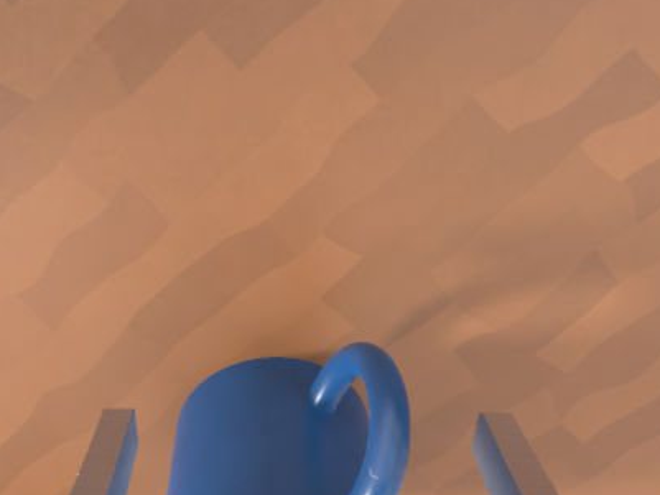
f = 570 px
<question>how far between the mug near (287, 492) and the surface at (641, 25)
I need it in cm. Format: JSON</question>
<answer>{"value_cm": 15.9}</answer>
<question>Tell me the distance from the viewpoint to the surface at (641, 25). I need it in cm. Format: JSON</question>
<answer>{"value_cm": 16.8}</answer>
<question>Is distance camera to the mug near (287, 492) smaller than 30 cm? Format: JSON</question>
<answer>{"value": true}</answer>
<question>Give the depth of the surface at (216, 426) relative to the camera. I need it in cm. Format: JSON</question>
<answer>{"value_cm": 17.9}</answer>
<question>How much distance separates the camera from the surface at (298, 283), in cm? Format: JSON</question>
<answer>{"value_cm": 19.1}</answer>
